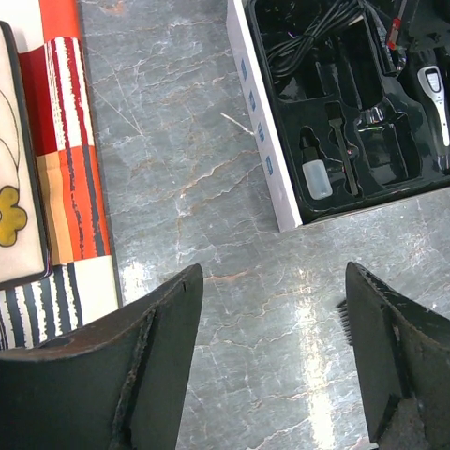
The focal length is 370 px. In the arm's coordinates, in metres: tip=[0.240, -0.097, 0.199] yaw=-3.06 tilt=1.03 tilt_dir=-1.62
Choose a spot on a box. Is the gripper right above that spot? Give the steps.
Box: at (255, 112)
Where the gripper would land: (230, 274)
Gap right in the image ≈ 0.016 m
Gap up in the image ≈ 0.139 m
Image right, in the arm's axes = (cos(yaw), sin(yaw)) = (cos(-3.06), sin(-3.06)) = (-0.997, -0.082)
Image up, in the arm's axes = (-sin(yaw), cos(yaw)) = (0.082, -0.997)
Move = gap right × image right + gap up × image up = 0.016 × (-0.997, -0.082) + 0.139 × (0.082, -0.997) = (-0.005, -0.140) m
New position = tip + move = (0.240, -0.097) + (-0.005, -0.140) = (0.235, -0.237) m
Length of the move = √((-0.005)² + (-0.140)²) = 0.140 m
Lined up (within 0.02 m)? 0.140 ≥ 0.02, so no
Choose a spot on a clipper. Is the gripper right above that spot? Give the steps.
Clipper: at (437, 104)
Where the gripper would land: (230, 274)
Gap right in the image ≈ 0.184 m
Gap up in the image ≈ 0.156 m
Image right, in the arm's axes = (cos(yaw), sin(yaw)) = (cos(-3.06), sin(-3.06)) = (-0.997, -0.082)
Image up, in the arm's axes = (-sin(yaw), cos(yaw)) = (0.082, -0.997)
Move = gap right × image right + gap up × image up = 0.184 × (-0.997, -0.082) + 0.156 × (0.082, -0.997) = (-0.171, -0.171) m
New position = tip + move = (0.240, -0.097) + (-0.171, -0.171) = (0.069, -0.268) m
Length of the move = √((-0.171)² + (-0.171)²) = 0.242 m
Lined up (within 0.02 m)? 0.242 ≥ 0.02, so no
